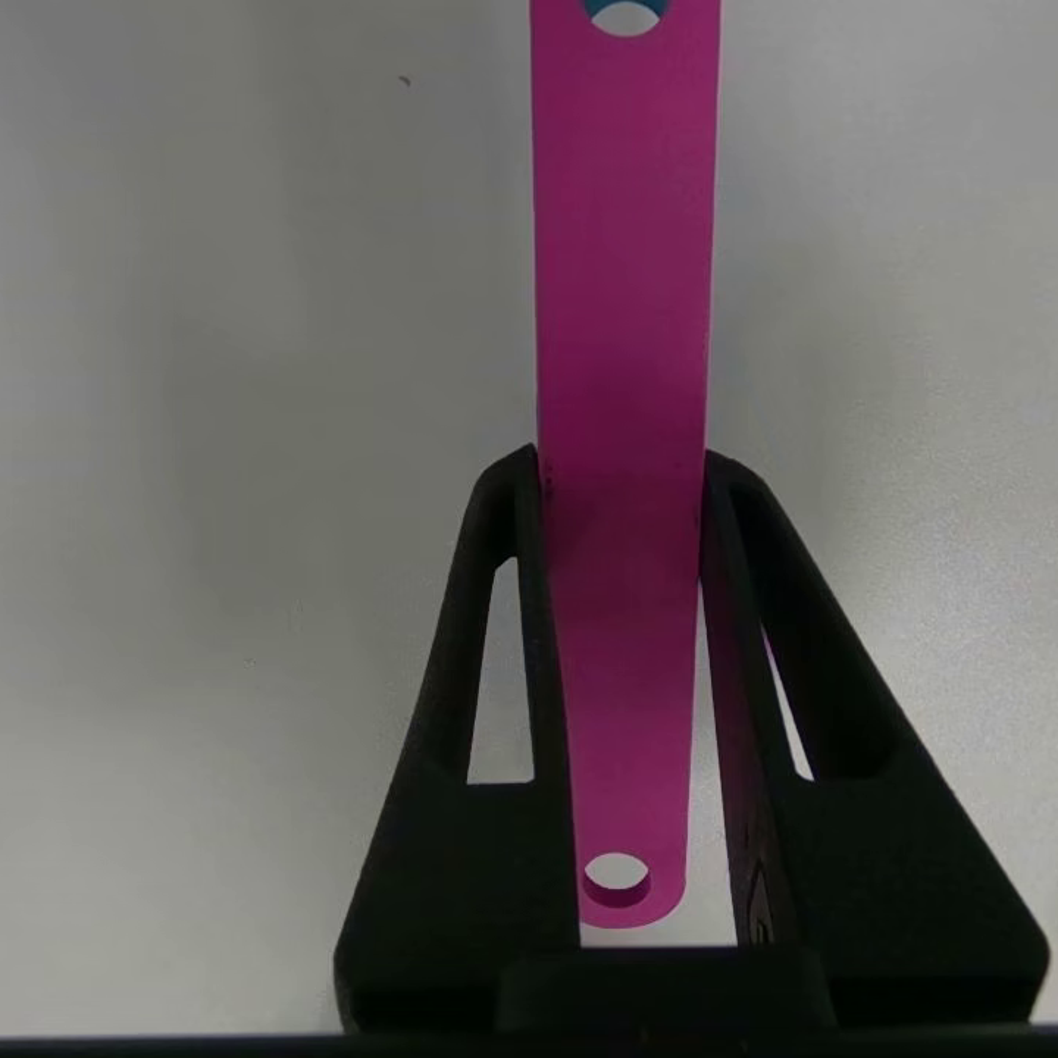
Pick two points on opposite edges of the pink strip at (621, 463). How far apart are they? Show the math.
Real size ≈ 2.0 cm
Opposite edges: (541, 463), (703, 463)
Size in pixels = 703 − 541 = 162 px
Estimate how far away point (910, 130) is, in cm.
13.5
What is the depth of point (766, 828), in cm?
8.1
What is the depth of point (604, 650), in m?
0.124
